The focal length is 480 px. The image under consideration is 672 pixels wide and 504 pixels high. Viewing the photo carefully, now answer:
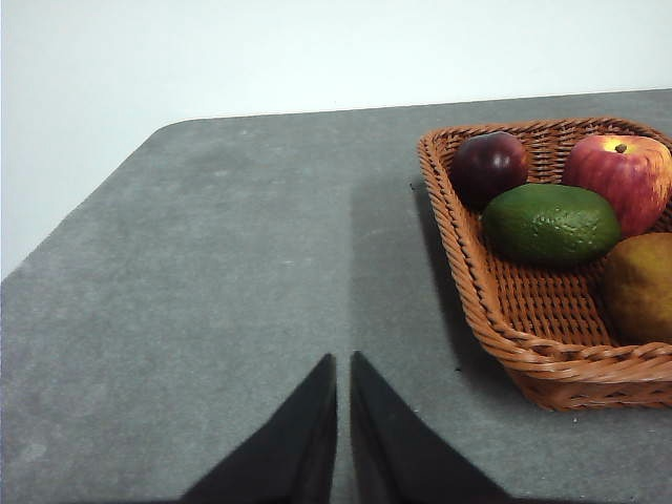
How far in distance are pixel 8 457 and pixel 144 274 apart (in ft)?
0.522

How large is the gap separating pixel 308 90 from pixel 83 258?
416 mm

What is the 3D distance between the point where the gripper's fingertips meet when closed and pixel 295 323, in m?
0.193

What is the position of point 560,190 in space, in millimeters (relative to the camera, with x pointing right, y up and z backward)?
(139, 40, -307)

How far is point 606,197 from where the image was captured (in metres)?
0.321

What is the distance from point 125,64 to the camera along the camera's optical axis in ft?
2.216

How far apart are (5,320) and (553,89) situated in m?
0.713

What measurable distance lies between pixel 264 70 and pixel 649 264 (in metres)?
0.576

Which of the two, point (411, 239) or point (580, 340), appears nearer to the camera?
point (580, 340)

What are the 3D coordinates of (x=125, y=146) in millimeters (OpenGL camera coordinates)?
(-335, 163, -736)

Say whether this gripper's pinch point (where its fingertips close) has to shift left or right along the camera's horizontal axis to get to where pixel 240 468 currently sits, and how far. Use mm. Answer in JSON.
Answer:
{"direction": "left", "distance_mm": 17}

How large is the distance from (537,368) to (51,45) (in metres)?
0.749

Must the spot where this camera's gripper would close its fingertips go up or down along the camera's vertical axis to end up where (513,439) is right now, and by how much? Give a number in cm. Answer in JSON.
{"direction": "down", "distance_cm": 6.1}

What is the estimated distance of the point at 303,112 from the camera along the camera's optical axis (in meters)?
0.714

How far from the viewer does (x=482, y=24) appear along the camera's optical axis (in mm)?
651

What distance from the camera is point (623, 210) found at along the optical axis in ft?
1.053

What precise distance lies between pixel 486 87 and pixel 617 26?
0.610 feet

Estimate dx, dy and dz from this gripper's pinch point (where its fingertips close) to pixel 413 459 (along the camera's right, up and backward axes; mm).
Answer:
(10, -3, 48)

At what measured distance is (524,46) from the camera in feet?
2.187

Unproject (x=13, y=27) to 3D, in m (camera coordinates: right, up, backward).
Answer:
(-0.451, 0.307, -0.646)

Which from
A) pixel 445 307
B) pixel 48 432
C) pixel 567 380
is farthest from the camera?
pixel 445 307

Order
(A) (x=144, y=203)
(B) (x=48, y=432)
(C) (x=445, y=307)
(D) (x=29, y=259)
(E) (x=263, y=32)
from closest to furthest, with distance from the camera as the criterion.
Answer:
(B) (x=48, y=432)
(C) (x=445, y=307)
(D) (x=29, y=259)
(A) (x=144, y=203)
(E) (x=263, y=32)

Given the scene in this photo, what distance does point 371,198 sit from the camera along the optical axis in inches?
18.08

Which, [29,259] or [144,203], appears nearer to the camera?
[29,259]

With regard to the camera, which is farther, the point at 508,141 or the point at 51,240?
the point at 51,240

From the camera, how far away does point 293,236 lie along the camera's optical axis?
1.340ft

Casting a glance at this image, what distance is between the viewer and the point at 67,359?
29.7 centimetres
